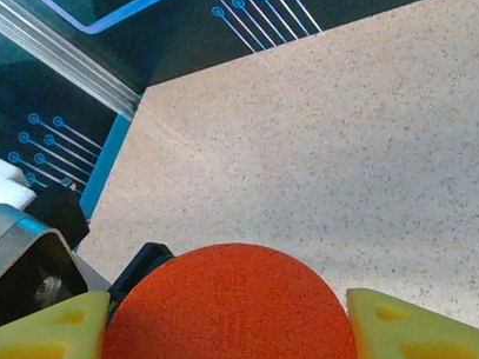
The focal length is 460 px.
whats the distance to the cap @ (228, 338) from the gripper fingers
approximately 1.6 cm
